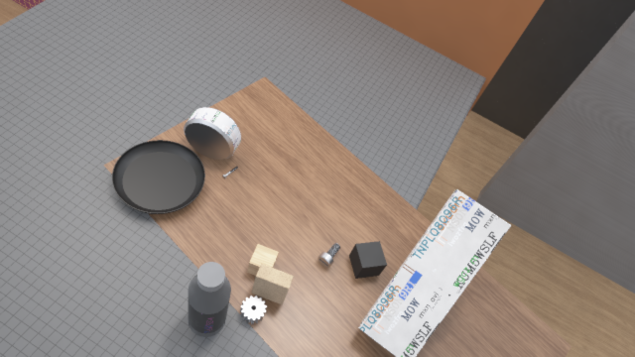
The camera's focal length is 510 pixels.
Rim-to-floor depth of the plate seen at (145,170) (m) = 0.013
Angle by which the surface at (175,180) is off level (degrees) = 0
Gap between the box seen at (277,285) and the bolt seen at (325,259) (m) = 0.067
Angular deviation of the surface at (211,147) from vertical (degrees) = 0
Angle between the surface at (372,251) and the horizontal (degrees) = 0
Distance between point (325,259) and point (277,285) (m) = 0.100
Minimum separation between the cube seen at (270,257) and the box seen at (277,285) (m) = 0.007
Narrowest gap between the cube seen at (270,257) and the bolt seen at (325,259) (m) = 0.061
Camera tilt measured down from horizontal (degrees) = 53
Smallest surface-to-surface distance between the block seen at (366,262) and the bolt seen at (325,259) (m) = 0.016
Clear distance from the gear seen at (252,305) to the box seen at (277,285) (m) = 0.008
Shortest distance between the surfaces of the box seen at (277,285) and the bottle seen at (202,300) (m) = 0.043
